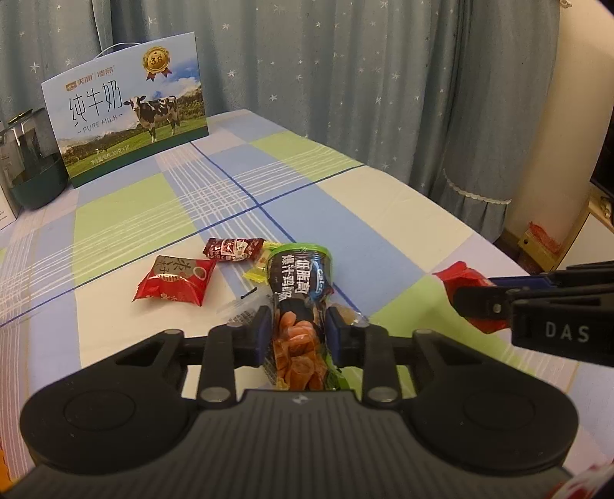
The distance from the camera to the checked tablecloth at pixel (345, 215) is 300 millimeters.
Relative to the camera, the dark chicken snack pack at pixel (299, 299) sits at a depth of 161 millimeters.
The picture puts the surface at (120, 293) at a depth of 222 millimeters.
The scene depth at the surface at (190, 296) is 205 millimeters.
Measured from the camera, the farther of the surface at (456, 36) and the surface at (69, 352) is the surface at (456, 36).
